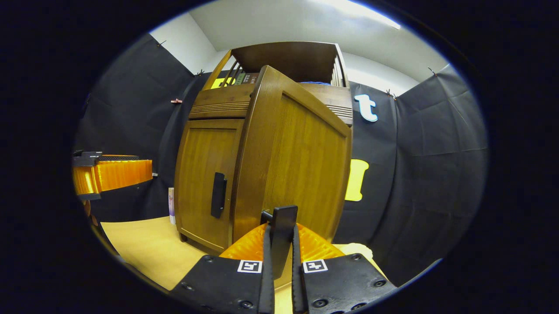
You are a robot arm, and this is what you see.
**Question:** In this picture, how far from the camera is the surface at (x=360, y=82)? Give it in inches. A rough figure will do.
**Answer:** 40 inches

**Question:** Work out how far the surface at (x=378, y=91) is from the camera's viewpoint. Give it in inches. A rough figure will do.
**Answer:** 35 inches

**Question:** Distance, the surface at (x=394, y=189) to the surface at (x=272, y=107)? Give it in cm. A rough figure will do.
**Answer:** 110 centimeters

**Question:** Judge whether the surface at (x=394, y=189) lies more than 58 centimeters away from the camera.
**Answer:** yes

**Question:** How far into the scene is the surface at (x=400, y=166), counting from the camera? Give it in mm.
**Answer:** 760 millimeters

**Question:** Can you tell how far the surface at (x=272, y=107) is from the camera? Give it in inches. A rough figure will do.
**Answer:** 6 inches

